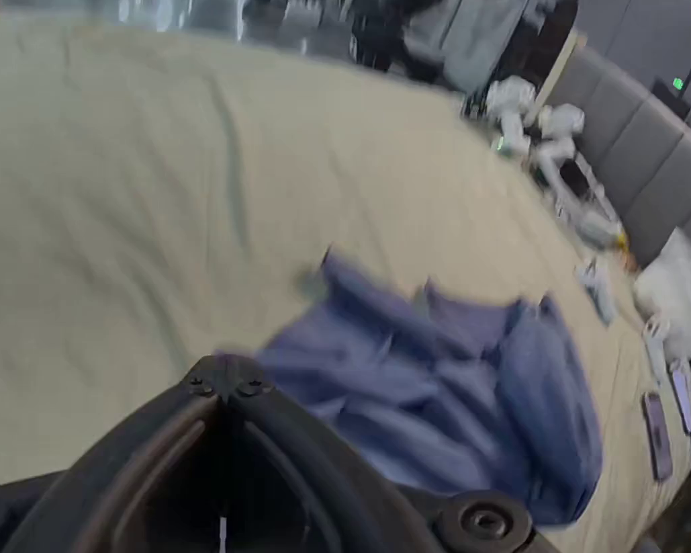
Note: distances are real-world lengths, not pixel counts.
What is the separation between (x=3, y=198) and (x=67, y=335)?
17.4cm

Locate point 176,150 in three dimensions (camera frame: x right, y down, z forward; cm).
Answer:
(-20.4, -15.4, 41.5)

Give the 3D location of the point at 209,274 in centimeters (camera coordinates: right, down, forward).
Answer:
(-12.3, 0.0, 33.3)

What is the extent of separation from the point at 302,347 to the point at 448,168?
0.52m

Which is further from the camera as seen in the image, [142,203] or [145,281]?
[142,203]

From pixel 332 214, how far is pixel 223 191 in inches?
5.35

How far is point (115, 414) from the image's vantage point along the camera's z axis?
225 mm

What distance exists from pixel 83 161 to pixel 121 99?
162 millimetres

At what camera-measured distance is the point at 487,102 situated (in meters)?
0.96

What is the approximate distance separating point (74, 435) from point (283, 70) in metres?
0.75

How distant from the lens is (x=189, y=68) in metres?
0.57

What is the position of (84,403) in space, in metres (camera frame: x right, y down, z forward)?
(-0.173, 0.100, 0.217)

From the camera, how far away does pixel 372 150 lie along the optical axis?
2.034 feet

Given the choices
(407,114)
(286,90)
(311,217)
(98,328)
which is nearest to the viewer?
(98,328)

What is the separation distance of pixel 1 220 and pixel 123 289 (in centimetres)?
14.6

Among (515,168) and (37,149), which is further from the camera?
(515,168)

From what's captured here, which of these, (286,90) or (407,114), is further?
(407,114)

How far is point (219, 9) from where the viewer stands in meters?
2.40

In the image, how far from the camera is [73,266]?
0.875 feet

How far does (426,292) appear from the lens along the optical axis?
447 mm

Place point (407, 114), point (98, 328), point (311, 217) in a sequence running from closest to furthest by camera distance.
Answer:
1. point (98, 328)
2. point (311, 217)
3. point (407, 114)

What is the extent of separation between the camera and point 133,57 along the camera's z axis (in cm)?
52.2

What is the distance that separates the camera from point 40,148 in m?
0.32
